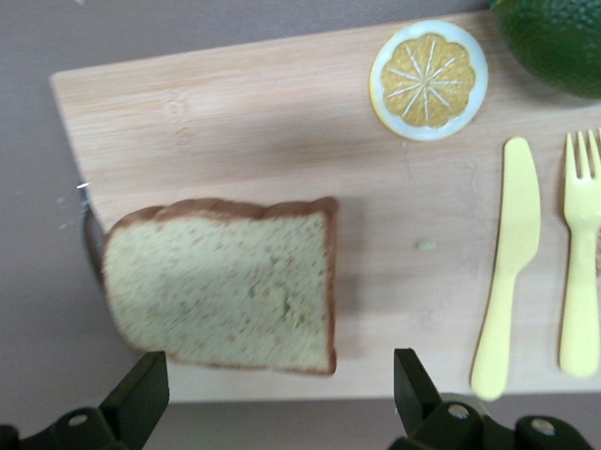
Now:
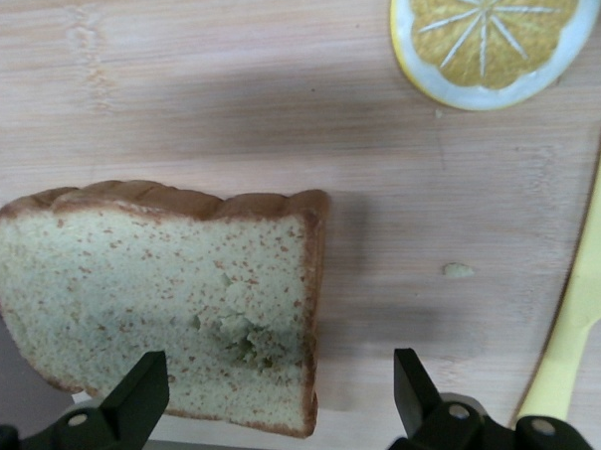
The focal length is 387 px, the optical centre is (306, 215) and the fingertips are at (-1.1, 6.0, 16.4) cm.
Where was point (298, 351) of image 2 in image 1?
[323, 308]
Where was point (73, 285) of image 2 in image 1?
[164, 273]
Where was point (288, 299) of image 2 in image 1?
[314, 270]
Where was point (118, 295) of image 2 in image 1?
[197, 277]
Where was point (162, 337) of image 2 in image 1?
[227, 306]
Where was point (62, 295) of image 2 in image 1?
[155, 281]
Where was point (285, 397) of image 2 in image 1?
[314, 344]
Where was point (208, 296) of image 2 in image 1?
[260, 273]
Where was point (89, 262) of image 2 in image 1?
[177, 255]
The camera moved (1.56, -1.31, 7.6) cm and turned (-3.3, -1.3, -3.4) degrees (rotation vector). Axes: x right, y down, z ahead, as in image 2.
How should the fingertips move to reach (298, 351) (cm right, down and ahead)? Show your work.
Match in image 1: (323, 308)
Lens distortion: small
Without the rotation = (323, 308) rotated by (3.3, 1.3, 3.4) degrees = (327, 286)
Shift in y = 286 - 351 = -65 px
Pixels from centre = 286 - 215 = 71 px
Depth = (focal length · move down - pixels from centre · move ahead) / shift = (387 · (-1.31) - 71 · 7.6) / (-65) = (-506.97 - 539.6) / (-65) = -1046.57 / (-65) = 16.1 cm
Right of the camera = (x - centre x) · depth / focal length = (298 - 306) · 16.1 / 387 = -0.3 cm
Down from the camera = (y - centre y) · depth / focal length = (351 - 215) · 16.1 / 387 = 5.7 cm
From the fingertips = (right, down, depth) - fingertips = (-0.3, 5.7, 16.1) - (-1.1, 6.0, 16.4) = (0.8, -0.3, -0.3) cm
Between the fingers? yes
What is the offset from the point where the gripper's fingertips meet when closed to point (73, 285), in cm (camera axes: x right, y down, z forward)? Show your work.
Match in image 1: (164, 273)
Lens distortion: small
Without the rotation = (164, 273) rotated by (3.3, 1.3, 3.4) degrees = (172, 242)
Shift in x = 172 - 73 = 99 px
Pixels from centre = 172 - 306 = -134 px
Depth = (focal length · move right - pixels from centre · move ahead) / shift = (387 · 1.56 - (-134) · 7.6) / 99 = (603.72 - (-1018.4)) / 99 = 1622.12 / 99 = 16.4 cm
Right of the camera = (x - centre x) · depth / focal length = (73 - 306) · 16.4 / 387 = -9.9 cm
Down from the camera = (y - centre y) · depth / focal length = (285 - 215) · 16.4 / 387 = 3.0 cm
From the fingertips = (right, down, depth) - fingertips = (-9.9, 3.0, 16.4) - (-1.1, 6.0, 16.4) = (-8.8, -3.0, 0.0) cm
Between the fingers? no
